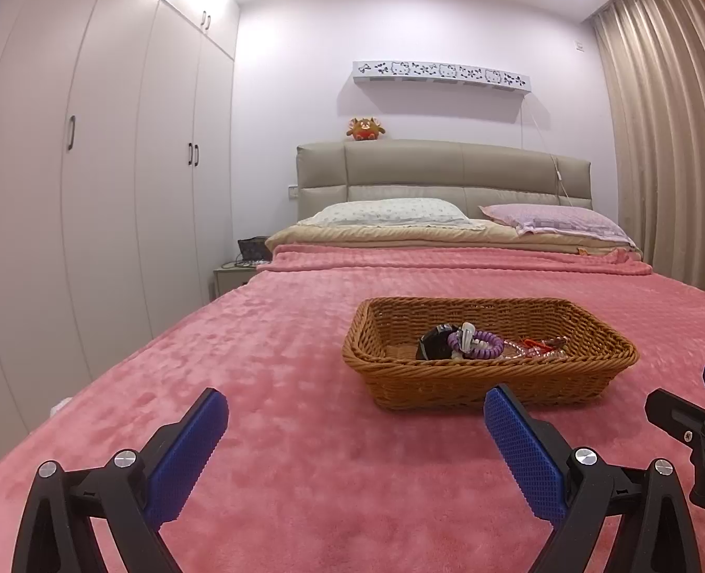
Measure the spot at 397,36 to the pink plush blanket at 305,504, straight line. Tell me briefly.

About 2.41 m, straight-line.

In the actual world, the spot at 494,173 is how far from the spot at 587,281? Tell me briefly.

Straight line: 1.07 m.

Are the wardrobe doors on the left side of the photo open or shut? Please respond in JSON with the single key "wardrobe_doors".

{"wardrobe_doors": "shut"}

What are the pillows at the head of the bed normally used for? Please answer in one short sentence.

They are normally used to support the head while a person sleeps or rests.

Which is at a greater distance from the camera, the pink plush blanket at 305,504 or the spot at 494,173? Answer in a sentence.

The farther one is the spot at 494,173.

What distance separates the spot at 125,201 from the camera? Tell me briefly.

Close to 1.04 m.

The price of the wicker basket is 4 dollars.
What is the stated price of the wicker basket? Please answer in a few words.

4 dollars

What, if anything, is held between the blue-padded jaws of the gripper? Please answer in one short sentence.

The gripper is not holding anything.

